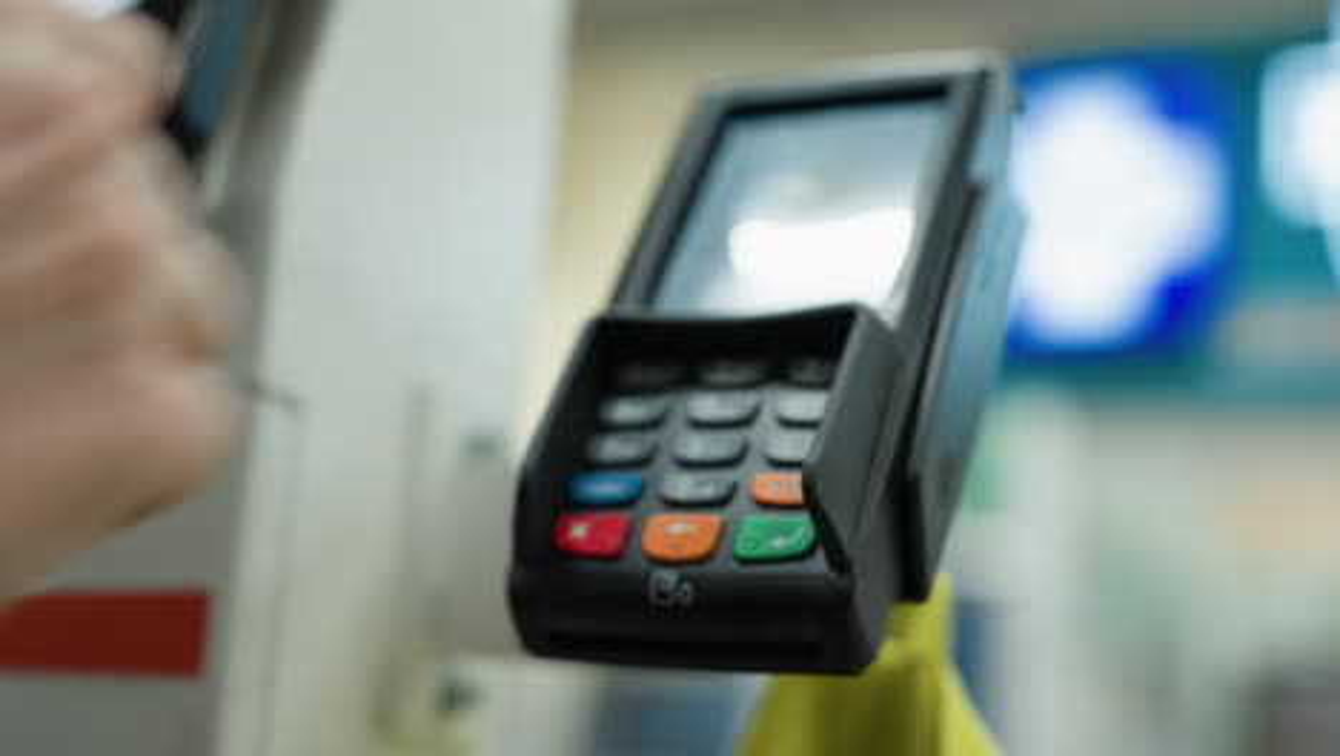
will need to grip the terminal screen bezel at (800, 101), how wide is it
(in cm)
6.7 cm
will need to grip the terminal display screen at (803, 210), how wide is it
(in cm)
5.7 cm
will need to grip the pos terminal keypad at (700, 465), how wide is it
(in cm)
6.7 cm
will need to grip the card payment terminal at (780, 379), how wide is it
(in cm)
8.9 cm
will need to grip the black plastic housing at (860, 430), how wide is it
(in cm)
8.7 cm
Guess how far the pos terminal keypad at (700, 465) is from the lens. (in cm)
51.7 cm
